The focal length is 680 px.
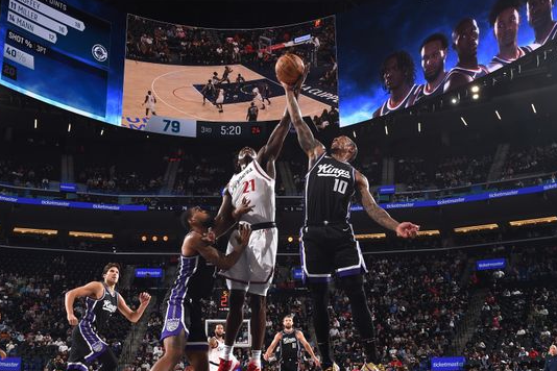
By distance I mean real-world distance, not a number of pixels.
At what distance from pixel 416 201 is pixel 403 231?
1103 inches

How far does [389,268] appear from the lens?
3401 cm

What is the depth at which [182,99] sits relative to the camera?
105 feet

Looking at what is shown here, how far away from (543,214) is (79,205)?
2287 cm

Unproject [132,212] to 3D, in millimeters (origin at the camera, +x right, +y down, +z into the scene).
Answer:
(-7587, 1384, 35261)

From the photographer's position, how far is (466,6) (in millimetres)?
26950

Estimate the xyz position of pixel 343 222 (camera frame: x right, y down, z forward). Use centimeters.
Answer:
(64, 36, 670)

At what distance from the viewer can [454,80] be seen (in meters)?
26.7

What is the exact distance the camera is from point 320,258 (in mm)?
6630

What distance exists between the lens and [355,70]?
30.2 meters

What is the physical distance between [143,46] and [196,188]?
335 inches

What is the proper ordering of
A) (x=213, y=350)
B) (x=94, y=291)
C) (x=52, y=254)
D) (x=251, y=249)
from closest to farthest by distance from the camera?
(x=251, y=249)
(x=94, y=291)
(x=213, y=350)
(x=52, y=254)

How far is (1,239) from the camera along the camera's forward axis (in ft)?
111

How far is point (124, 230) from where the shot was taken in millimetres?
35957

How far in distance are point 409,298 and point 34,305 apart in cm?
1695

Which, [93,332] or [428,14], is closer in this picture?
[93,332]

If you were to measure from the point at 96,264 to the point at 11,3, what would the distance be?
13.6 metres

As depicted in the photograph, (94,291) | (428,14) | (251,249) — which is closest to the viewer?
(251,249)

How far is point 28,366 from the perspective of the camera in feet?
86.4

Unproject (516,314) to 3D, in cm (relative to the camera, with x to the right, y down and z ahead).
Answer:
(1022, 552, 2936)

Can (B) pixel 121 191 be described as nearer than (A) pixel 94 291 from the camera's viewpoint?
No

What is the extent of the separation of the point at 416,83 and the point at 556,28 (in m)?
6.28

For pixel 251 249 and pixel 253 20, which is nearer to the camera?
pixel 251 249
